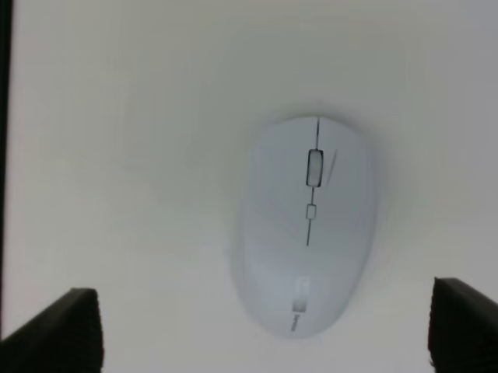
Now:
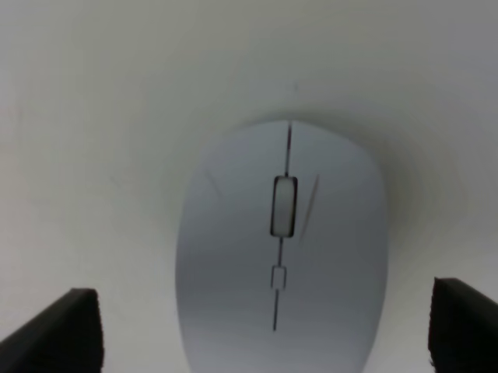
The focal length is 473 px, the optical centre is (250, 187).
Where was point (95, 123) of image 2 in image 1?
[185, 118]
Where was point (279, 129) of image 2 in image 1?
[311, 121]
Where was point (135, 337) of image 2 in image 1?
[196, 271]
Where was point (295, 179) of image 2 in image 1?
[322, 151]
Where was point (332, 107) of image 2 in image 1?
[339, 114]
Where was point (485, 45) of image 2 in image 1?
[431, 81]
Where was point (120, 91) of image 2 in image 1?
[204, 97]
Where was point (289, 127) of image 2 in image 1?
[318, 121]
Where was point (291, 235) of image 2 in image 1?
[319, 186]
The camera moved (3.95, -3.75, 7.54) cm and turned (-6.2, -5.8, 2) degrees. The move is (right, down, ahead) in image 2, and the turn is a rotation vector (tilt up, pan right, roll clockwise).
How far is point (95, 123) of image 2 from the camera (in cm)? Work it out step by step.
Same point in image 1: (185, 118)
Lens distortion: small
Corrected for the turn = (185, 118) rotated by (6.2, 5.8, -2) degrees = (229, 67)
Parallax in x = 229 - 95 = 134 px
Pixels from centre = 229 - 250 = -21 px
Depth = (focal length * move right - pixels from centre * move ahead) / parallax = (473 * 3.95 - (-21) * 7.54) / 134 = (1868.35 - (-158.34)) / 134 = 2026.69 / 134 = 15.1 cm
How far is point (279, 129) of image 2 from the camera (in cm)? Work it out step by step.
Same point in image 1: (311, 121)
Lens distortion: small
Corrected for the turn = (311, 121) rotated by (6.2, 5.8, -2) degrees = (359, 63)
Parallax in x = 359 - 279 = 80 px
Pixels from centre = 359 - 250 = 109 px
Depth = (focal length * move right - pixels from centre * move ahead) / parallax = (473 * 3.95 - 109 * 7.54) / 80 = (1868.35 - 821.86) / 80 = 1046.49 / 80 = 13.1 cm
